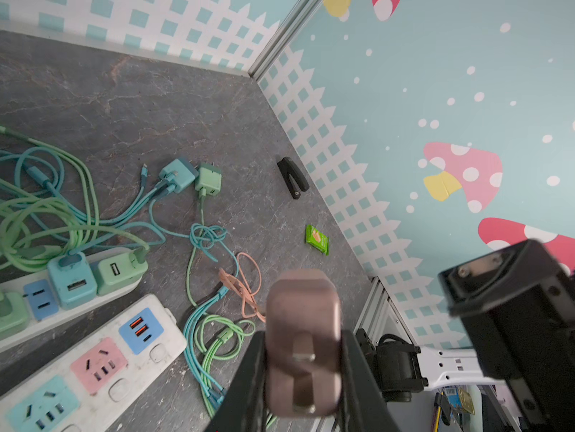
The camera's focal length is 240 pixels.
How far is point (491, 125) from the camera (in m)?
0.542
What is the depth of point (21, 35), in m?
0.334
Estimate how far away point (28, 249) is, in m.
0.204
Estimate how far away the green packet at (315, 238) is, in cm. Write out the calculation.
True size ≈ 7.7 cm
Edges: (305, 231), (329, 247)
Apparent size = √((329 - 305)² + (247 - 231)²) = 29 px
Depth = focal length × true size / apparent size = 240 × 7.7 / 29 = 63.7 cm
